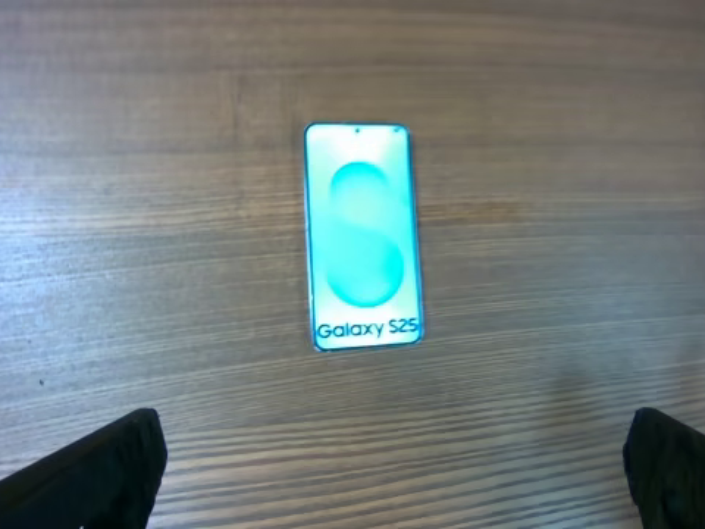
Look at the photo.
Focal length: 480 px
(1) Please report the distance between the lens and the spot at (94, 454). Answer in m.
Solution: ~0.076 m
(2) please estimate depth for the spot at (251, 353)
Answer in m.
Solution: ~0.299 m
(3) Estimate how far from the lens the spot at (125, 131) is. Answer in m.
Solution: ~0.303 m
(4) Given 0.2 m, is the spot at (597, 319) nearer the camera than that? Answer yes or no.
Solution: No
(5) How far into the scene is the spot at (303, 423), counting from the camera in m?
Solution: ~0.298 m
(6) So is the spot at (504, 420) further from the camera than 0.5 m, would you say? Answer yes or no.
Solution: No
